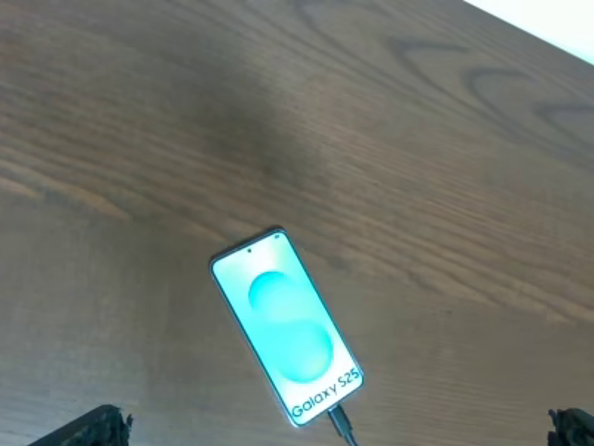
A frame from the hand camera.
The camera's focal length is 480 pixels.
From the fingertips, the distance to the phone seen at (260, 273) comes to 30 cm.
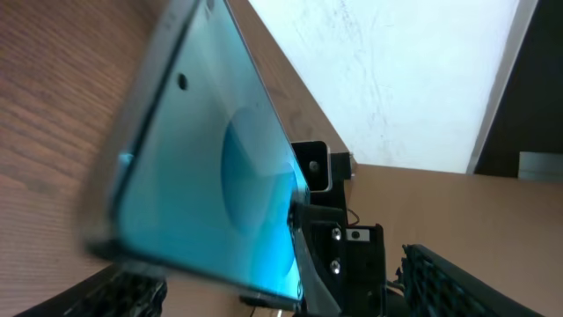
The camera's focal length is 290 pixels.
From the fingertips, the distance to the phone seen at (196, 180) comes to 5 cm.
